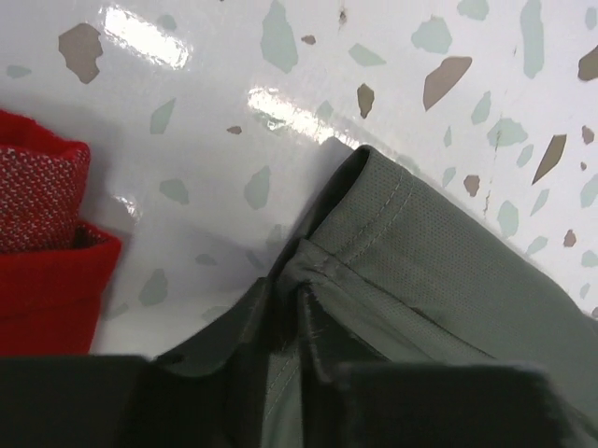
How far is point 328,149 from me, looking through this camera?
Answer:
14.5 cm
From the camera's point of view, which is nearer: point 383,312 or point 30,244?
Answer:
point 30,244
Give the 3D distance separating point 437,87 and point 328,149.
Answer:
5.3 cm
quick q: point 437,87 under 7 cm from the cam?
Answer:
no
Need to know the nearer one: point 84,146 or point 552,49.
Answer:
point 84,146
What depth would a depth sensor at the camera report for point 192,416?
Answer:
5.0 cm
Say how far point 383,312 is from point 552,49.
Answer:
13.9 cm
Estimate the real-world distance between point 192,416 and point 84,146.
Answer:
9.2 cm
